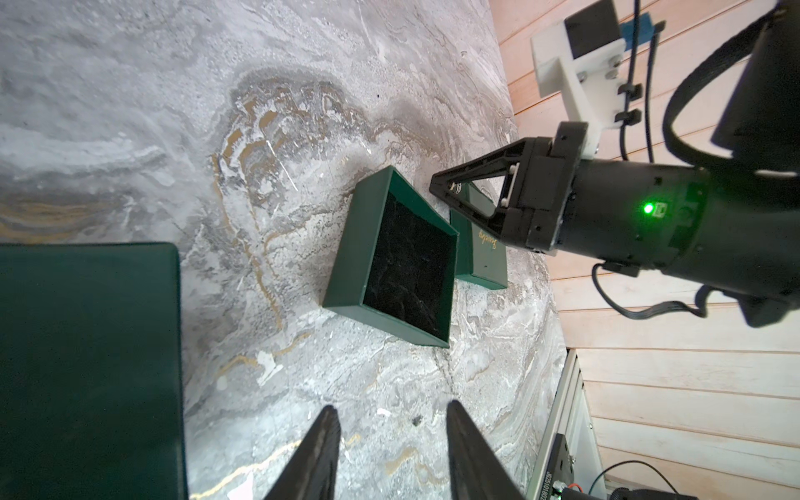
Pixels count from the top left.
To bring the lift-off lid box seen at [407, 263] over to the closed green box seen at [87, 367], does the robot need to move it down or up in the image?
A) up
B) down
B)
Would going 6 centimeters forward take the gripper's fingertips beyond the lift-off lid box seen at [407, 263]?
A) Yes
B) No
B)
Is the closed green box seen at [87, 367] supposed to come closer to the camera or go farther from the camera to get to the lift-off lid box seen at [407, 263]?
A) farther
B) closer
A)
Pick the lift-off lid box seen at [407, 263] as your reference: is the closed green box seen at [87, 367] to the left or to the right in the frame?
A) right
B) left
B)
